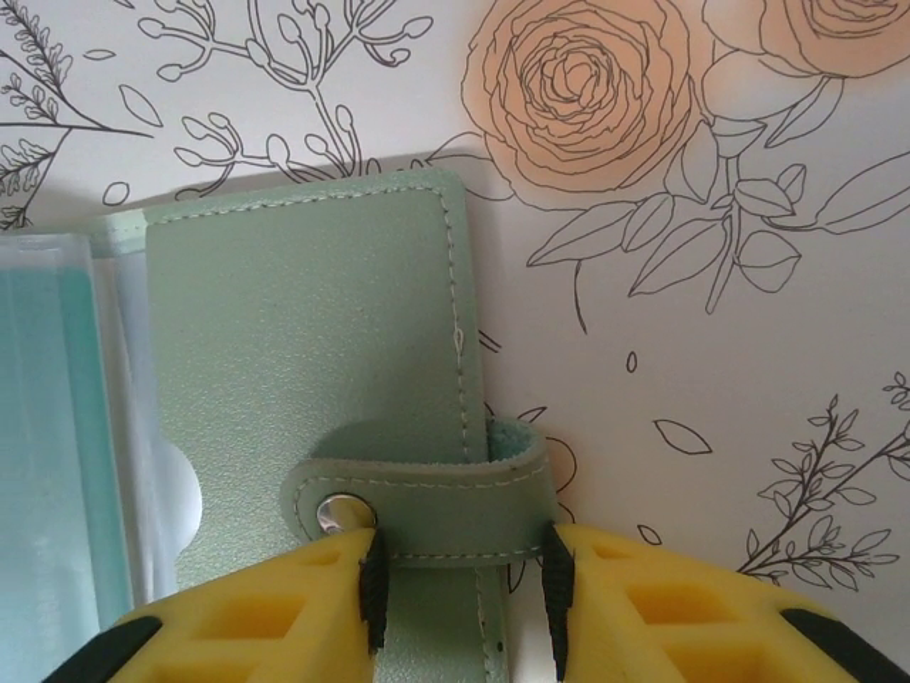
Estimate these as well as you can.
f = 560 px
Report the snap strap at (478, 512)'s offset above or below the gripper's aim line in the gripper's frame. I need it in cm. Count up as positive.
+1.0
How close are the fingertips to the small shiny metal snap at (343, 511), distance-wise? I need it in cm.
2.2
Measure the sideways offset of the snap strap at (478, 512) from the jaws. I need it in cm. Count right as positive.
+0.2
